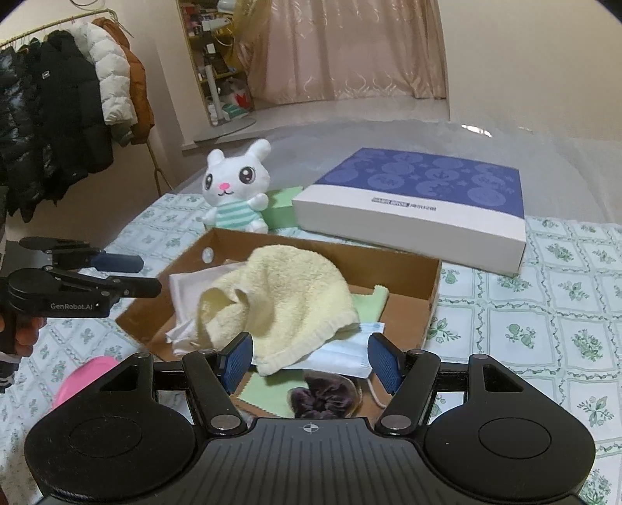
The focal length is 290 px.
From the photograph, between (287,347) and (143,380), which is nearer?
(143,380)

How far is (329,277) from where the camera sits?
338 millimetres

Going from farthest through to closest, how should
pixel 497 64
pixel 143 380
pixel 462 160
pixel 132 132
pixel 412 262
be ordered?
1. pixel 132 132
2. pixel 497 64
3. pixel 462 160
4. pixel 412 262
5. pixel 143 380

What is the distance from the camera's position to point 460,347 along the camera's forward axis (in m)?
0.269

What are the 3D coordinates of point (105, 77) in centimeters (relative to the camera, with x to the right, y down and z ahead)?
(-76.1, -70.4, 69.3)

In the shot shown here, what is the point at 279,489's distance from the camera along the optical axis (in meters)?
0.041

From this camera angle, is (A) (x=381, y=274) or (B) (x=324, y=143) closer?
(A) (x=381, y=274)

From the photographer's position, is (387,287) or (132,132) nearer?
(387,287)

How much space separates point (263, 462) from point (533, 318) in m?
0.344

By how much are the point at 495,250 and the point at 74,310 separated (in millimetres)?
433

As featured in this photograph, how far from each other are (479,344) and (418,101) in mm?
1582

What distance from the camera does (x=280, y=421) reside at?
0.203ft

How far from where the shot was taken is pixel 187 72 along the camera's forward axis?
4.544 ft

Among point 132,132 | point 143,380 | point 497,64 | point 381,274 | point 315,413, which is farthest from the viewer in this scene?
point 132,132

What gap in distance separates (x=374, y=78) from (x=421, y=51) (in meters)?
0.388

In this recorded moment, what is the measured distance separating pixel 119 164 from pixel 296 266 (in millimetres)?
1429

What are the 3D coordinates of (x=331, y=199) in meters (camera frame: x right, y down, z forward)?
(0.032, -0.106, 0.441)

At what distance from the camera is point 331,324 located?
29.8 cm

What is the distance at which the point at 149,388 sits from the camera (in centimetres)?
6.9

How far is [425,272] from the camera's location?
0.304 meters

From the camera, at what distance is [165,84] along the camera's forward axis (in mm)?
1281

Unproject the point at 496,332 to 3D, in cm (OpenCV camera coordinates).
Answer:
(20.3, 7.1, 26.6)

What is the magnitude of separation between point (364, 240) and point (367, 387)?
0.236 metres
